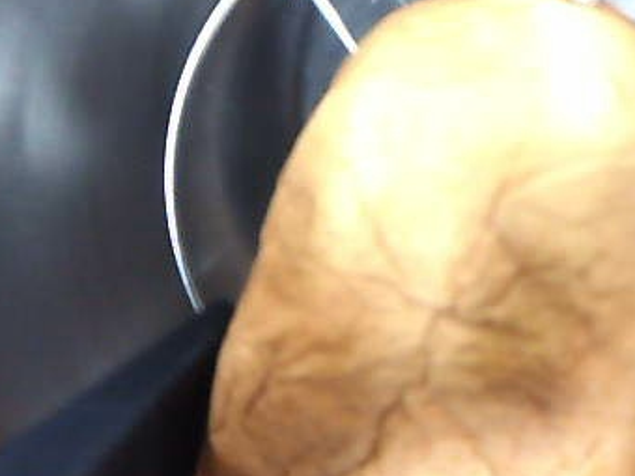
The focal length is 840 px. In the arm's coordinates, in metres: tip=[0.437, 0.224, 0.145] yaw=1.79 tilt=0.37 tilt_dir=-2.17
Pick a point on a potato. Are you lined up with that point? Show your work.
Potato: pixel (458, 297)
Where the gripper would land: (423, 326)
Offset right in the image: about 0.013 m
Offset up in the image: about 0.018 m
Image right, in the arm's axes = (cos(yaw), sin(yaw)) = (cos(1.79), sin(1.79)) = (-0.217, 0.976)
Image up, in the arm's axes = (-sin(yaw), cos(yaw)) = (-0.976, -0.217)
Move = offset right * image right + offset up * image up = 0.013 * (-0.217, 0.976) + 0.018 * (-0.976, -0.217) = (-0.020, 0.009) m
Goal = tip + move = (0.437, 0.224) + (-0.020, 0.009) = (0.417, 0.233) m
Length of the move = sqrt((-0.020)^2 + 0.009^2) = 0.022 m
Lined up (within 0.02 m)? 0.022 >= 0.02, so no
